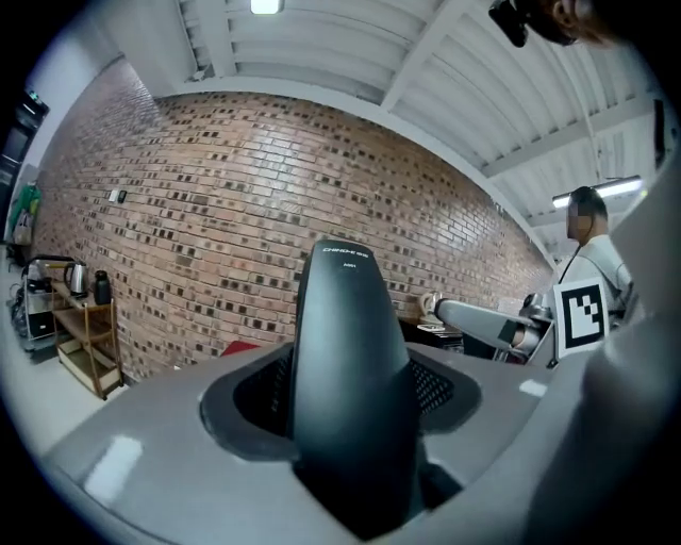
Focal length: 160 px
distant one of the surface at (366,363), the surface at (365,304): the surface at (365,304)
viewer distance to the surface at (358,326): 9.1 cm
the surface at (321,344) depth (from camera): 8.1 cm
sensor-to-surface at (339,344) distance: 8.2 cm
the surface at (302,391) depth value: 6.3 cm
